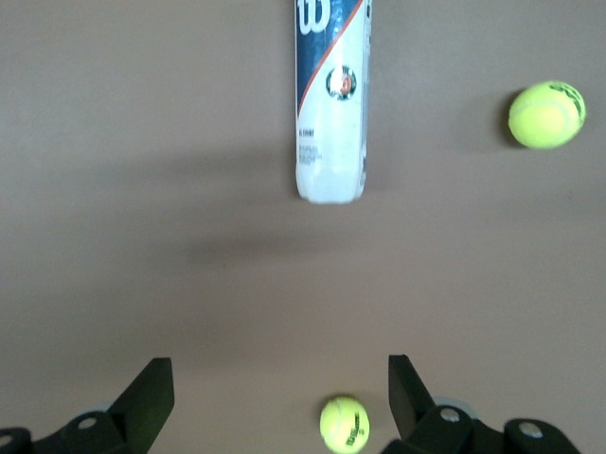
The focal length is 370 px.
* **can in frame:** Y.
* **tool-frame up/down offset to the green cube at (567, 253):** Not in this picture.
